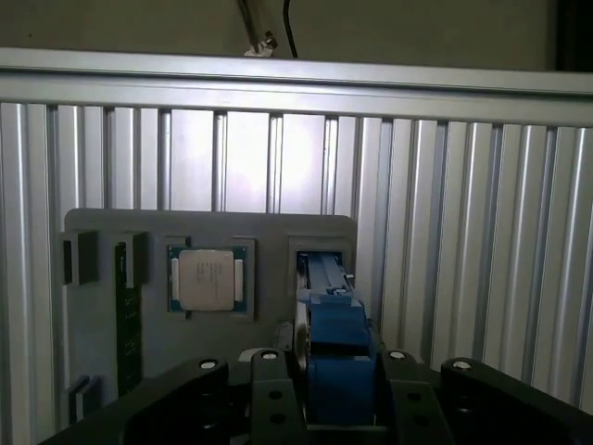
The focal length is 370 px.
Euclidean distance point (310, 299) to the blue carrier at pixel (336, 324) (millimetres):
16
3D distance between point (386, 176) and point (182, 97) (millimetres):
154
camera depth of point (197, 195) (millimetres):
261
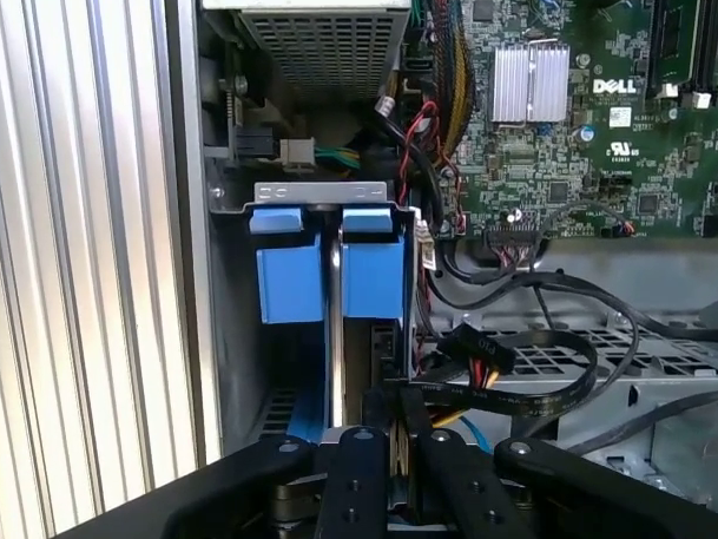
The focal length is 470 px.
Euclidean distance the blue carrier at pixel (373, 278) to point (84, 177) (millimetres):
252
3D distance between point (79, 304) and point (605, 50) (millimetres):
384
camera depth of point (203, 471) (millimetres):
97
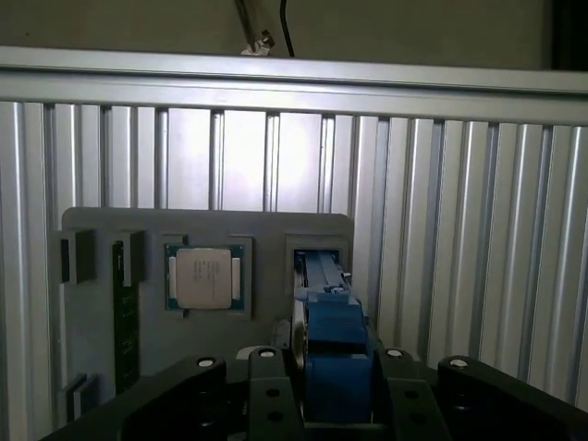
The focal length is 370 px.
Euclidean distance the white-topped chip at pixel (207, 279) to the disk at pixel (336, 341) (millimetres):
147
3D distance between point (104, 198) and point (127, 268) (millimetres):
62
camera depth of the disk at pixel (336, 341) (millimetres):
117
